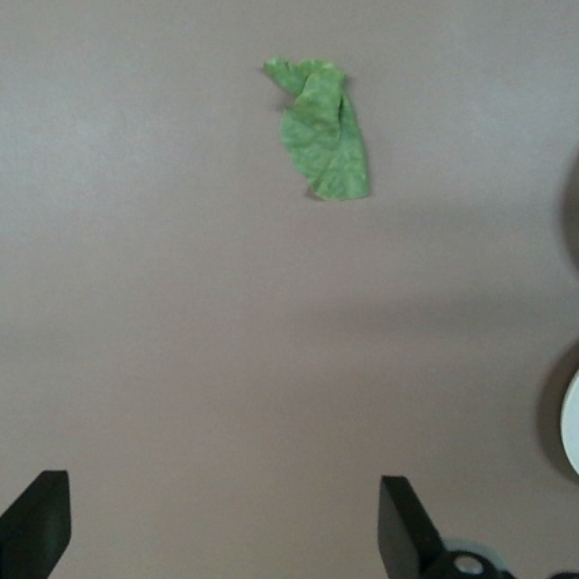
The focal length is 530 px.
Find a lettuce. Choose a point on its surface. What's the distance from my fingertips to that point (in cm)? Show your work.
Where the fingertips would meet: pixel (225, 501), depth ≈ 16.4 cm
Lettuce: pixel (324, 129), depth ≈ 47.1 cm
Ahead = object depth − fingertip depth = 47.1 − 16.4 = 30.7 cm
Right of the fingertips ≈ 6.9 cm
Down from the fingertips ≈ -21.6 cm
Distance = √(ahead² + right² + down²) = √(30.7² + 6.9² + (-21.6)²) = 38.2 cm
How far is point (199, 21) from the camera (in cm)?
46.2
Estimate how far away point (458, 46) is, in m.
0.468
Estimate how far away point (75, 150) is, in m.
0.486
